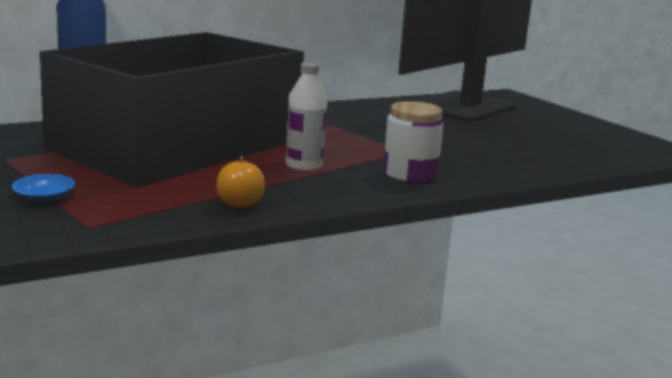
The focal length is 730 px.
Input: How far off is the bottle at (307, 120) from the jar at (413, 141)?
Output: My estimate is 17.4 cm.
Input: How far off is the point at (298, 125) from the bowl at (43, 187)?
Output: My estimate is 41.0 cm.
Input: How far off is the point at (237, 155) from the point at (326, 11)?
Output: My estimate is 68.0 cm.
